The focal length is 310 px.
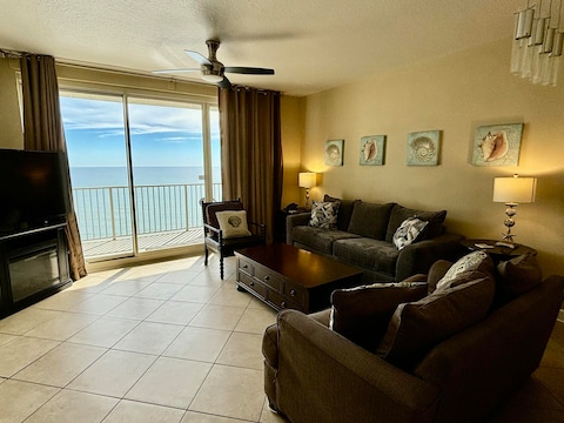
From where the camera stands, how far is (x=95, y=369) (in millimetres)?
2045

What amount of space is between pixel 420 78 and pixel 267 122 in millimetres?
2319

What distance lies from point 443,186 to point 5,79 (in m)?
5.05

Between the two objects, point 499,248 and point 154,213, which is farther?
point 154,213

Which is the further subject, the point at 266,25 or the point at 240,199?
the point at 240,199

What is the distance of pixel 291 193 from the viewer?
18.7 feet

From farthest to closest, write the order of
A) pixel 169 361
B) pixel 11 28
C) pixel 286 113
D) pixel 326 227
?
1. pixel 286 113
2. pixel 326 227
3. pixel 11 28
4. pixel 169 361

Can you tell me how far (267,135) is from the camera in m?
5.10

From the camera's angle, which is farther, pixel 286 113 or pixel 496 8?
pixel 286 113

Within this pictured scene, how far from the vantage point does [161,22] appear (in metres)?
2.59

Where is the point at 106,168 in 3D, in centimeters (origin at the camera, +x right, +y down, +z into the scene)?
(-277, -68, 467)

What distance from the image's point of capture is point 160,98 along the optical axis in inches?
168

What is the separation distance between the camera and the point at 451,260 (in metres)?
3.22

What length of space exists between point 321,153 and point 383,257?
2.60m

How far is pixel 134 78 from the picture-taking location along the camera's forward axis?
3988 millimetres

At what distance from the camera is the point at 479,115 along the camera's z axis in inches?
129

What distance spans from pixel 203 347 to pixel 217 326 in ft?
1.07

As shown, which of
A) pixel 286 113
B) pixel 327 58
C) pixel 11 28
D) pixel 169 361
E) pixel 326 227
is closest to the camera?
pixel 169 361

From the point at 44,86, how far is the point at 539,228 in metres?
5.30

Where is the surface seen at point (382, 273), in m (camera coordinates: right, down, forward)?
(1.03, 0.64, 3.21)

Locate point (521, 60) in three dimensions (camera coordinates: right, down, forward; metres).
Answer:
(1.44, -0.91, 1.93)

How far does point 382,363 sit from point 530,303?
92cm

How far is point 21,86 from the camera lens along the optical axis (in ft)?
10.7
